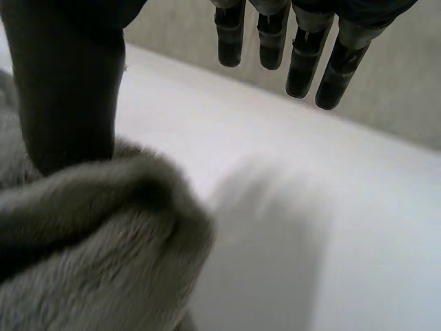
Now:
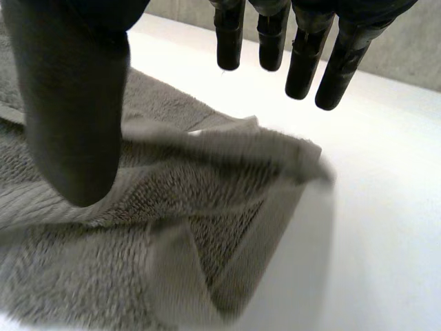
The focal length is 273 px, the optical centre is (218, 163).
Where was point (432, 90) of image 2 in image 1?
out of view
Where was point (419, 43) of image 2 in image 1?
out of view
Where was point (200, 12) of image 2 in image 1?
[263, 76]
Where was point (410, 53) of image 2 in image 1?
out of view
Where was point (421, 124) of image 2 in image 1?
out of view
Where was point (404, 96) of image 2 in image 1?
out of view
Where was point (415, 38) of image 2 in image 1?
out of view
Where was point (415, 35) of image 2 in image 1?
out of view
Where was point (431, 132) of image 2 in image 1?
out of view
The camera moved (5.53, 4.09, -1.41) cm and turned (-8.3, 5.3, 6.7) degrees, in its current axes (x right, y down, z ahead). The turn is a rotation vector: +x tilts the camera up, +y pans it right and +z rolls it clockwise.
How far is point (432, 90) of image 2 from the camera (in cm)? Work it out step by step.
Match in image 1: out of view, so can't triangulate
Estimated depth: about 48.7 cm
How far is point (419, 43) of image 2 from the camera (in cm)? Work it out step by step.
Match in image 1: out of view, so can't triangulate
Estimated depth: about 46.2 cm
